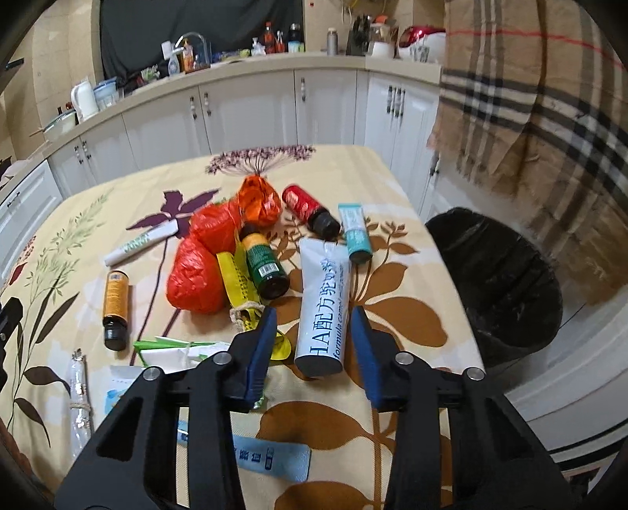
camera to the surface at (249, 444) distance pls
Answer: 94 millimeters
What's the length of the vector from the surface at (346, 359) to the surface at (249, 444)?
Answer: 78 millimeters
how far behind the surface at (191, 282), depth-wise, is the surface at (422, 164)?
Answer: 583 millimeters
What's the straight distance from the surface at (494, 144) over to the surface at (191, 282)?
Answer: 530 millimeters
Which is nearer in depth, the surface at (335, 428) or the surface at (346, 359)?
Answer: the surface at (335, 428)
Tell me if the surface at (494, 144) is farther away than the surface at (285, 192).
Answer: yes
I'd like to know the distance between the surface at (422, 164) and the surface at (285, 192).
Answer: 668 millimeters
